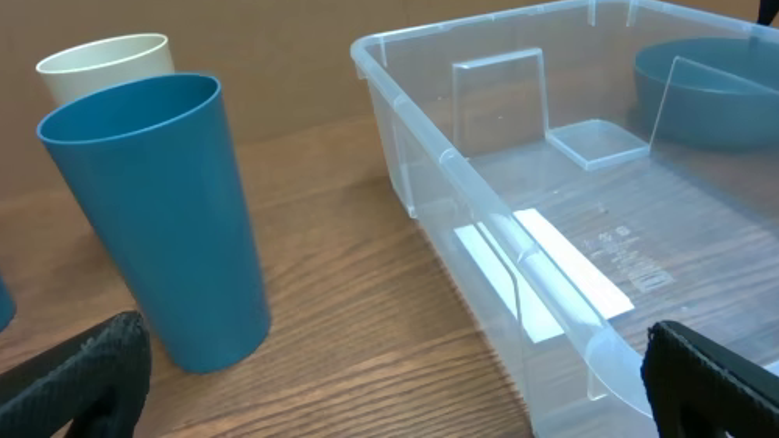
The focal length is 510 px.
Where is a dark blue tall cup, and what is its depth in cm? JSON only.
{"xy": [137, 141], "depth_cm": 22.9}
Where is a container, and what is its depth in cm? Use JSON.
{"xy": [608, 226], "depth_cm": 38.7}
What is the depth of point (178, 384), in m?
0.307
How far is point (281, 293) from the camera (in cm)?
36.9
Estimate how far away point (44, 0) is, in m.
0.475
